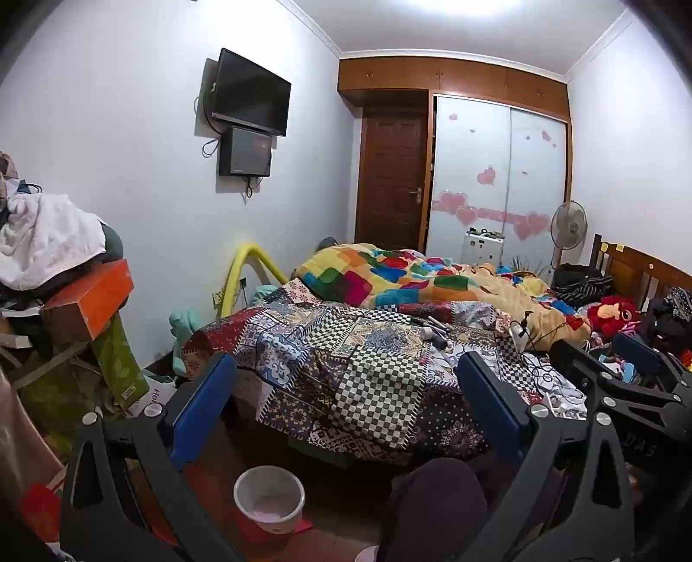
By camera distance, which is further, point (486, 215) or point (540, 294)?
point (486, 215)

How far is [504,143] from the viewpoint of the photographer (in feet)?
6.666

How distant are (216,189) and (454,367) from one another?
4.701 feet

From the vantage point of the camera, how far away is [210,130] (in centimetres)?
115.1

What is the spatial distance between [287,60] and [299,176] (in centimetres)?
103.5

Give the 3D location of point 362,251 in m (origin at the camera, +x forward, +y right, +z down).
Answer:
(1.408, 0.085, -0.141)

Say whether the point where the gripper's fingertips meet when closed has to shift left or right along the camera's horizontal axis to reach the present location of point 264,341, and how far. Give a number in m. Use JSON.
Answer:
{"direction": "left", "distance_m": 0.209}

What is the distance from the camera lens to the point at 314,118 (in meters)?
2.128

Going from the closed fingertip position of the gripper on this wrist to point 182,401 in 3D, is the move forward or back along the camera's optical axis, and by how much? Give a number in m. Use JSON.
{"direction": "back", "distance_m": 0.047}

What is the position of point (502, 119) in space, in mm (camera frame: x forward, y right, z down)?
(1960, 1556, -1579)

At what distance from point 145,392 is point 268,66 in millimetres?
1998

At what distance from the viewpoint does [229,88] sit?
106.3 cm

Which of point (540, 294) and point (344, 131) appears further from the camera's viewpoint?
point (344, 131)

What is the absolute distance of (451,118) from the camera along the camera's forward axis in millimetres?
2140

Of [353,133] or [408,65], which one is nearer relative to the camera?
[408,65]

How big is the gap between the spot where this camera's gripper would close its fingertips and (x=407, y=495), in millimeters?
360

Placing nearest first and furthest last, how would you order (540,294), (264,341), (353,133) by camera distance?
(264,341) < (540,294) < (353,133)

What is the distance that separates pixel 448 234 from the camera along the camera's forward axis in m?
2.486

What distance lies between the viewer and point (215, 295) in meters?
1.461

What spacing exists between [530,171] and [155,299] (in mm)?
3152

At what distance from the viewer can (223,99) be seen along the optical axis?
3.453 ft

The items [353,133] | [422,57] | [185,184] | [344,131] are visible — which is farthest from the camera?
[353,133]

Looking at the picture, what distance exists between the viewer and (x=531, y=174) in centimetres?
202.3

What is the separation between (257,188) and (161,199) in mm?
758

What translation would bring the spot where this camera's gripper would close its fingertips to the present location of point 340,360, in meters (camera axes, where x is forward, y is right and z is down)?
(0.530, -0.015, 0.177)

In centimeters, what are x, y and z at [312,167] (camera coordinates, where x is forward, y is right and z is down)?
(230.8, -31.4, -103.4)

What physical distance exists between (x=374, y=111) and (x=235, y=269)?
2.731m
